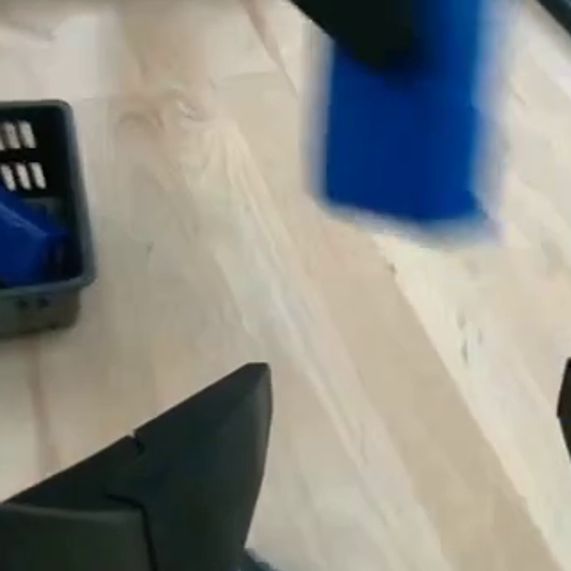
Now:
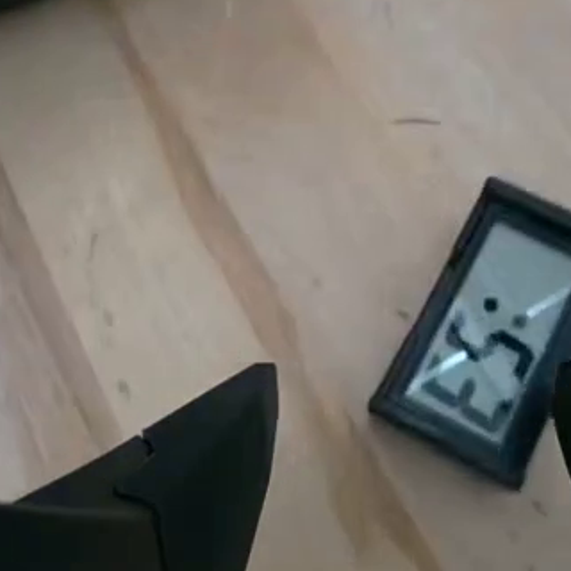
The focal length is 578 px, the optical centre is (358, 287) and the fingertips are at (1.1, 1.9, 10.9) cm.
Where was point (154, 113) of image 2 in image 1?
[38, 429]
